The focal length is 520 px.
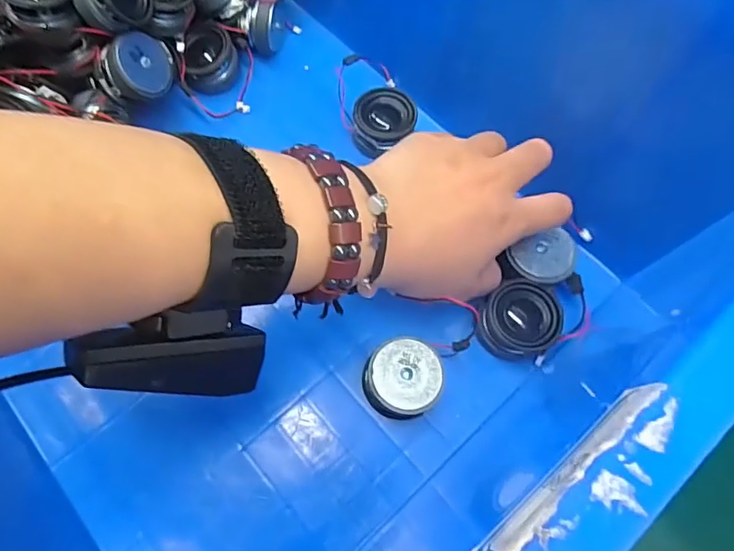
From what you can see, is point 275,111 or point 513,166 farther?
point 275,111

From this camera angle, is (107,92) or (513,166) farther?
(107,92)

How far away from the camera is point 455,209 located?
0.24 m

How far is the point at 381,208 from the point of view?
207mm

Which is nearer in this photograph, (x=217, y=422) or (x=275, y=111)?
(x=217, y=422)

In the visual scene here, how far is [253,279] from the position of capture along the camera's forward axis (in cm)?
17.1

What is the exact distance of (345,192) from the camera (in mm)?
195

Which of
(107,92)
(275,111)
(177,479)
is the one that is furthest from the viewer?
(275,111)

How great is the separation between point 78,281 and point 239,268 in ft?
0.16

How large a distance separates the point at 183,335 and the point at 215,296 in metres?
0.03

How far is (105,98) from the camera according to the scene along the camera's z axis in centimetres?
30.2

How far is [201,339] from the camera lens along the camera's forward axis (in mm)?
191

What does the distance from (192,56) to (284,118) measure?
0.241 ft

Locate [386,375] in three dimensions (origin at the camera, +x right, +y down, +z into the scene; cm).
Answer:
(0.9, 5.1, 26.8)

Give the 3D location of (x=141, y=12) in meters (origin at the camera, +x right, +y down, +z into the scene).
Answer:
(-0.130, -0.152, 0.288)

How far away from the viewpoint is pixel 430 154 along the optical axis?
0.805 feet

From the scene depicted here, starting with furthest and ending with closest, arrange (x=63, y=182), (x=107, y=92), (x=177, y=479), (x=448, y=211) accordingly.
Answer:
(x=107, y=92) → (x=177, y=479) → (x=448, y=211) → (x=63, y=182)

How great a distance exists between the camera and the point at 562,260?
30.2cm

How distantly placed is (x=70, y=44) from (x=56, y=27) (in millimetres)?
12

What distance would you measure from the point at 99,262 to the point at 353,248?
0.09m

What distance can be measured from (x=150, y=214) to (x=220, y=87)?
0.23m

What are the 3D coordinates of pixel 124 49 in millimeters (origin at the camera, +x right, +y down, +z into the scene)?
(-141, -131, 288)

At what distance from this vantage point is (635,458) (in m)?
0.13
